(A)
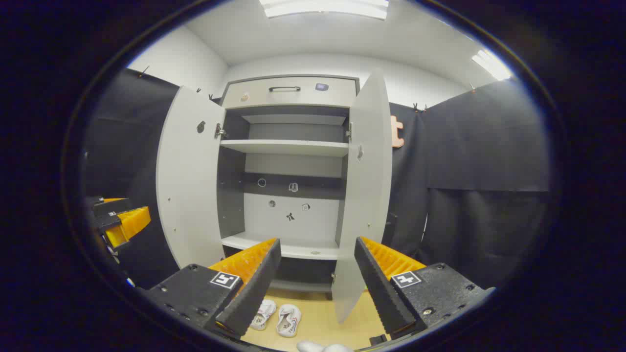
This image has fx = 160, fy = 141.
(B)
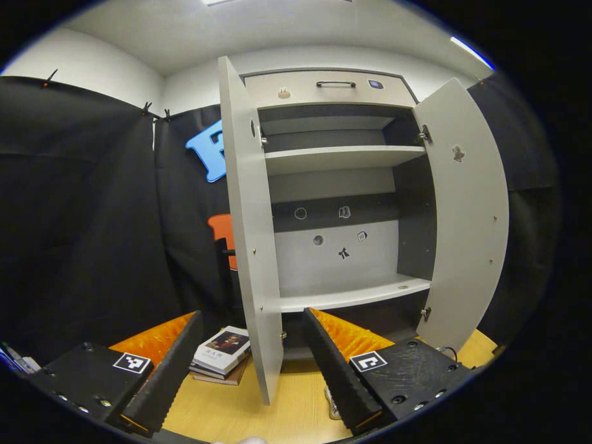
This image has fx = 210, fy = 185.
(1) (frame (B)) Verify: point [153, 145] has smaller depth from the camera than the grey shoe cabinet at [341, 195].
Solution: No.
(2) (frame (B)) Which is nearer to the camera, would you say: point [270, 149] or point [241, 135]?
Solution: Point [241, 135], I think.
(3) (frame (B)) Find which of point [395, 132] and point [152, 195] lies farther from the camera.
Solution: The more distant is point [152, 195].
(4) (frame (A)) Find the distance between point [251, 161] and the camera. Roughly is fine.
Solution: About 77 cm.
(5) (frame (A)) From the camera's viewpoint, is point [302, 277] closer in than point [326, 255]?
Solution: No.
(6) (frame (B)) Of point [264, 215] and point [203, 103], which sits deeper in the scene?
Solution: point [203, 103]
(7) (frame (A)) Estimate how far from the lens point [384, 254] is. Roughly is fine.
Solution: Roughly 10 cm from the viewpoint.
